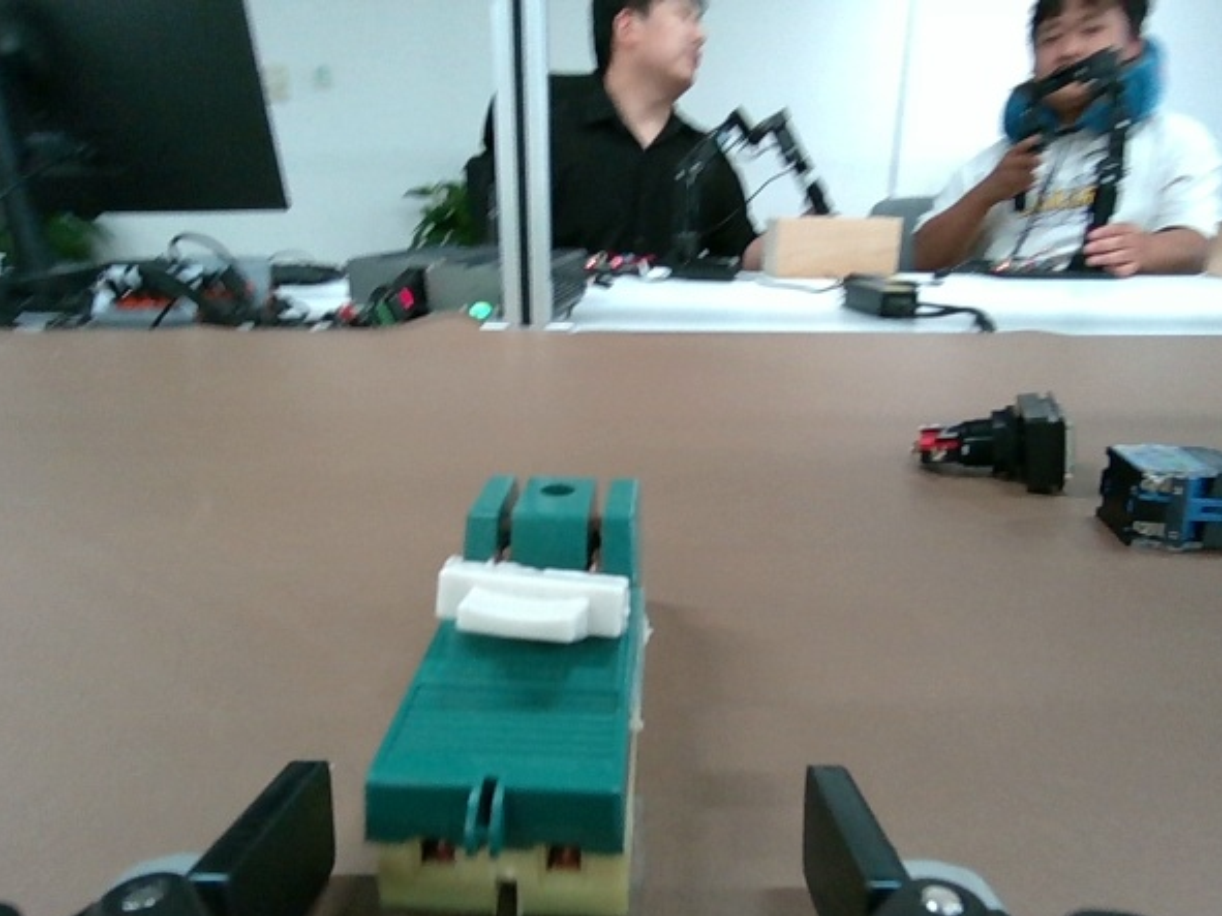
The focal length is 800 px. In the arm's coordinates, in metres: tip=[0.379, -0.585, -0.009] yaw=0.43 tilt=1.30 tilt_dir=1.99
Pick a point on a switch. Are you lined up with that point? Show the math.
Switch: at (515, 733)
Spot straight below the gripper: (568, 808)
Gap right in the picture: about -0.008 m
Gap up in the picture: about -0.014 m (measured in the arm's xy plane; from this camera angle, the point appears above the landing spot)
Picture right, in the arm's axes = (cos(yaw), sin(yaw)) = (cos(0.43), sin(0.43)) = (0.909, 0.417)
Picture up, in the arm's axes = (-sin(yaw), cos(yaw)) = (-0.417, 0.909)
Move = gap right * picture right + gap up * picture up = -0.008 * (0.909, 0.417) + (-0.014) * (-0.417, 0.909) = (-0.001, -0.016) m
New position = tip + move = (0.379, -0.585) + (-0.001, -0.016) = (0.378, -0.601) m
Distance to move = sqrt((-0.001)^2 + (-0.016)^2) = 0.016 m
Lined up (within 0.02 m)? 0.016 < 0.02, so yes
